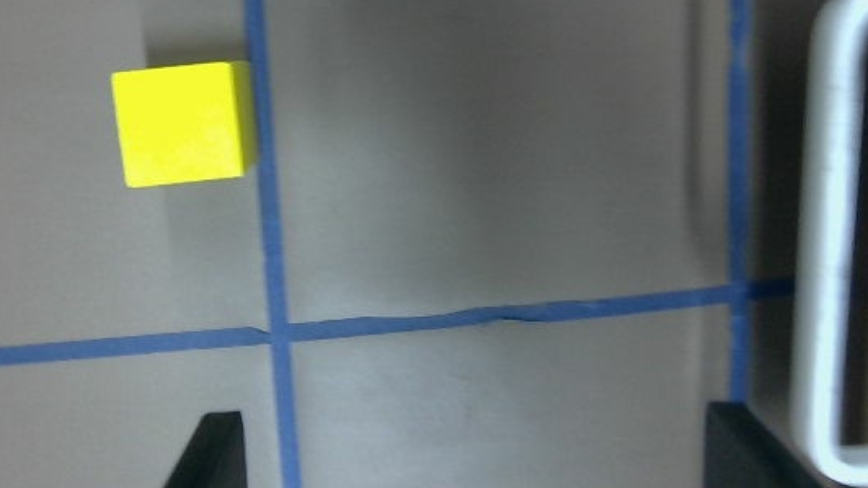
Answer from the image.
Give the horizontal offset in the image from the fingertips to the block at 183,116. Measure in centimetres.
left 10.9 centimetres
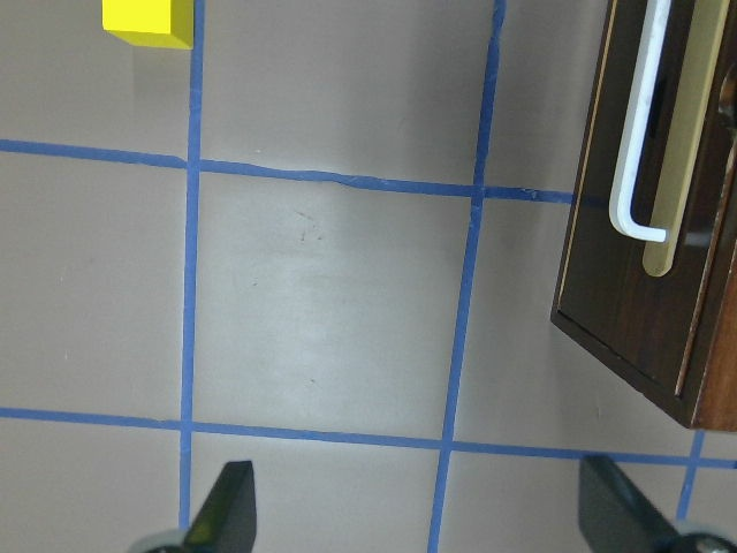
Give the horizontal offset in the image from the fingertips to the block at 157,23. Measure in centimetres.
left 16.5 centimetres
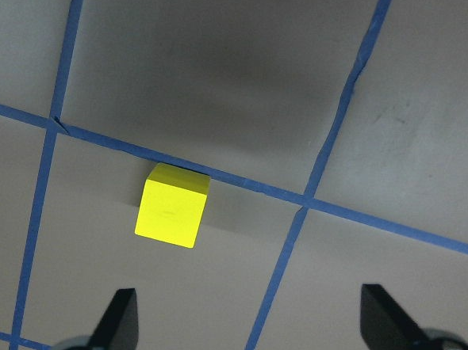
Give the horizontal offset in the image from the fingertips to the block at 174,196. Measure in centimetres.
left 4.6 centimetres
